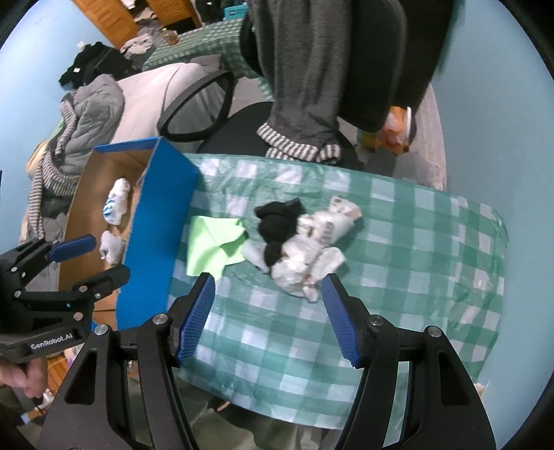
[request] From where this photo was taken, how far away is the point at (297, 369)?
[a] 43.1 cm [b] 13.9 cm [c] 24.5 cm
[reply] [c]
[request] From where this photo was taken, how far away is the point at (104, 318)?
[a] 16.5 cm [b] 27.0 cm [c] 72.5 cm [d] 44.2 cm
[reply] [b]
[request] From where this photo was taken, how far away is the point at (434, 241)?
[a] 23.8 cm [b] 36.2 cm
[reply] [a]
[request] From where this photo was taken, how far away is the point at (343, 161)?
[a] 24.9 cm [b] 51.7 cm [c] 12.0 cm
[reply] [b]
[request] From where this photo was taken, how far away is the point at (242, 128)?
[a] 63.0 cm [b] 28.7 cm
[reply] [a]
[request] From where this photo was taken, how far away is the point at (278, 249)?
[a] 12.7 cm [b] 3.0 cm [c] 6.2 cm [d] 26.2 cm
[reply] [d]
